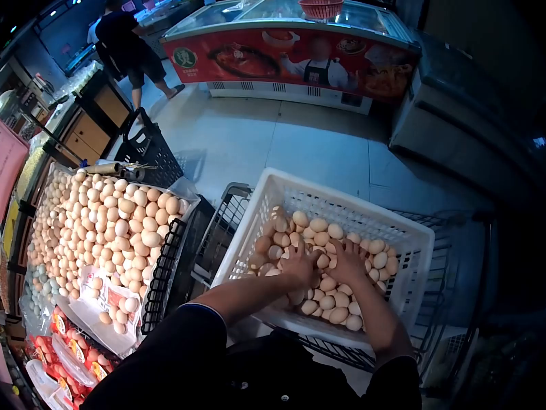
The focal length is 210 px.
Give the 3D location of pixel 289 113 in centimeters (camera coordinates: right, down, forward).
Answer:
(14.5, -78.2, 168.9)

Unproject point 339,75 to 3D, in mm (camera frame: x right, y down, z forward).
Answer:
(473, -882, 1194)

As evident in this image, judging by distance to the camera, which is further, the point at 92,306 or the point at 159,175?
the point at 159,175

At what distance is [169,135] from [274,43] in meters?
1.289

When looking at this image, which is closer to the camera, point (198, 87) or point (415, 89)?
point (415, 89)

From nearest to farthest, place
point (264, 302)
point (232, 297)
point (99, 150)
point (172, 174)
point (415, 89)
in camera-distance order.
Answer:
point (232, 297) < point (264, 302) < point (415, 89) < point (172, 174) < point (99, 150)

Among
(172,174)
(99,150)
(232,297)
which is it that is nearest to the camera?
(232,297)

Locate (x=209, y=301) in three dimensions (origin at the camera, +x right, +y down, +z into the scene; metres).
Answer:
(-0.084, 0.133, 0.255)

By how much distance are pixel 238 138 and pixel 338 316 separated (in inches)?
60.09

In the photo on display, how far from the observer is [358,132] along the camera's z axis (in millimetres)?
1559

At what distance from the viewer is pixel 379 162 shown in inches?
55.14

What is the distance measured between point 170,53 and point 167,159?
0.952 m

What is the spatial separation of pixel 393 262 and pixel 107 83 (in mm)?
2702

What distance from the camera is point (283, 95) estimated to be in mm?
1646

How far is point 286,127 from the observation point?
164.7 cm

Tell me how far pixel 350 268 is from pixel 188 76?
1858 millimetres

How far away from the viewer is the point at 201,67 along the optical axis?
135.8 centimetres

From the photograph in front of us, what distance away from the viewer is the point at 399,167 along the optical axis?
135.0cm

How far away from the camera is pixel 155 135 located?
1.011 m

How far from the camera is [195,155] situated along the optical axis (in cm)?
161.3

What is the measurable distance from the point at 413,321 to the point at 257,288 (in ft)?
1.254

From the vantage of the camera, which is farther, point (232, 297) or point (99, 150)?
point (99, 150)

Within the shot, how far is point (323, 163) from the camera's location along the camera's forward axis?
1.440 m
